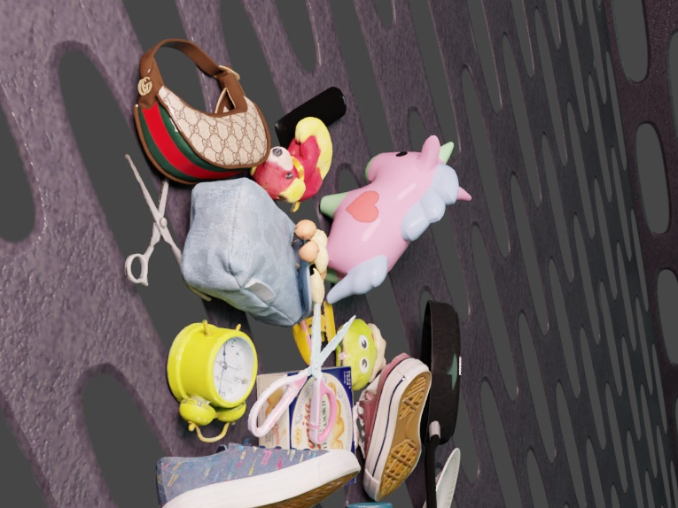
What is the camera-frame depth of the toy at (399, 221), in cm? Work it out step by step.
Edges: (327, 301), (465, 190)
Physical size across the line of sight ≈ 21.5 cm
Apparent size = √((465 - 327)² + (301 - 190)²) = 177 px
Focal length ≈ 810 px
Depth = focal length × physical size / apparent size = 810 × 21.5 / 177 = 98.4 cm
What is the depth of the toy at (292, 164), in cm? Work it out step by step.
Edges: (328, 129), (266, 191)
Physical size across the line of sight ≈ 9.9 cm
Apparent size = √((328 - 266)² + (191 - 129)²) = 88 px
Depth = focal length × physical size / apparent size = 810 × 9.9 / 88 = 91.1 cm
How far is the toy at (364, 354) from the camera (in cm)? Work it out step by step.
Edges: (358, 318), (358, 391)
Physical size across the line of sight ≈ 9.5 cm
Apparent size = 391 - 318 = 73 px
Depth = focal length × physical size / apparent size = 810 × 9.5 / 73 = 105.4 cm
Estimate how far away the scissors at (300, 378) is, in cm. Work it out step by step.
Edges: (315, 304), (269, 432)
Physical size across the line of sight ≈ 14.2 cm
Apparent size = √((315 - 269)² + (432 - 304)²) = 136 px
Depth = focal length × physical size / apparent size = 810 × 14.2 / 136 = 84.6 cm
